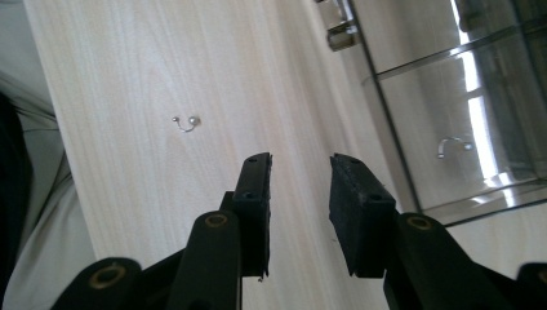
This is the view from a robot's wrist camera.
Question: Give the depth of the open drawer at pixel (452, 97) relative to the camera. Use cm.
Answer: The open drawer at pixel (452, 97) sits about 17.3 centimetres away.

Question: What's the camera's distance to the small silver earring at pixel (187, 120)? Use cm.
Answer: The depth is 17.7 centimetres.

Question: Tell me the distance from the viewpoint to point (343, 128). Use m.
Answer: Around 0.175 metres.

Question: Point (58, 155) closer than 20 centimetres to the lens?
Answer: no

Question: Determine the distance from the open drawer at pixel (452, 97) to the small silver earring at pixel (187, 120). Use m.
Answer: That's roughly 0.166 metres.

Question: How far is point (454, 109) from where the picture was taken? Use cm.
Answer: Roughly 17.3 centimetres from the viewpoint.

